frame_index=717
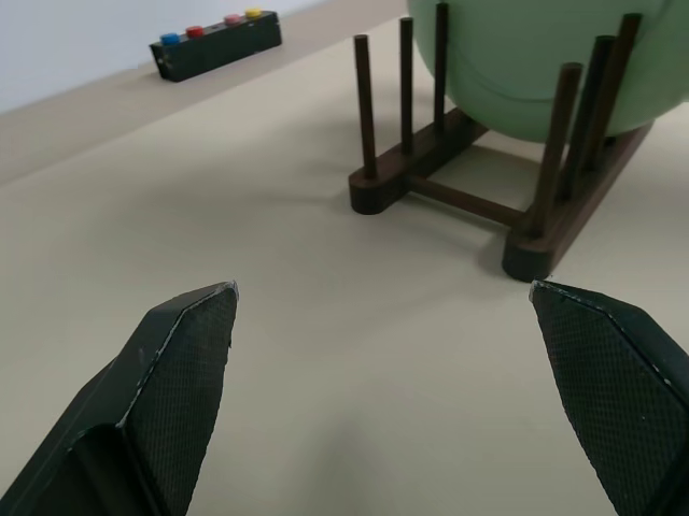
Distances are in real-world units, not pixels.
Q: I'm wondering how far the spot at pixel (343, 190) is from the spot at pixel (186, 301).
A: ~21.9 cm
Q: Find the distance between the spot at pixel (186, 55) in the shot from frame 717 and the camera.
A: About 53.1 cm from the camera.
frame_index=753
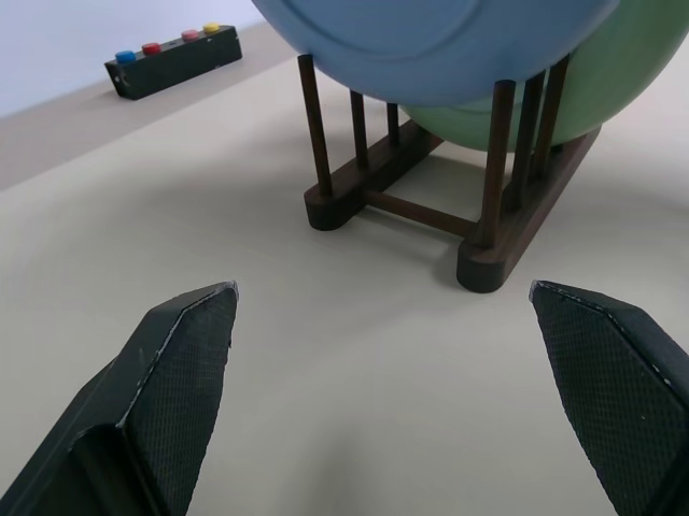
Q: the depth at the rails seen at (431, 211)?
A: Looks like 24.7 cm.
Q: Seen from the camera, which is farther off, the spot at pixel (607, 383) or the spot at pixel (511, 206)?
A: Looks like the spot at pixel (511, 206).
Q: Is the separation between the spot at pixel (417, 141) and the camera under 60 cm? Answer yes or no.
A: Yes.
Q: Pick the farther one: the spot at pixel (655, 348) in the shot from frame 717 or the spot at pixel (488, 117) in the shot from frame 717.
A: Probably the spot at pixel (488, 117) in the shot from frame 717.
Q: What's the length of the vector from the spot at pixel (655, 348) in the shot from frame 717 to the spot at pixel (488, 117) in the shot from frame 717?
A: Looks like 23.5 cm.
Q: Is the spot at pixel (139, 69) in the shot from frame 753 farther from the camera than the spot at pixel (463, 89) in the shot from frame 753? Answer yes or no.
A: Yes.
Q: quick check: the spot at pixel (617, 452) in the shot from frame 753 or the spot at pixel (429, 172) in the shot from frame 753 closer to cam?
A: It looks like the spot at pixel (617, 452) in the shot from frame 753 is nearer.
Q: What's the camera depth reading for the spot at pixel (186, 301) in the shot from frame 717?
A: That's 8.1 cm.
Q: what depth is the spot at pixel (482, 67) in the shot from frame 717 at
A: About 24.9 cm.
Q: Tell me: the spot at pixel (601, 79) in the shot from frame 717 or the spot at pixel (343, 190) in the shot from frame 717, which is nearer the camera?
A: The spot at pixel (601, 79) in the shot from frame 717.
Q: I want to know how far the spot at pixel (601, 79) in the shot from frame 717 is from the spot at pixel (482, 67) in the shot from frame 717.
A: My estimate is 7.2 cm.
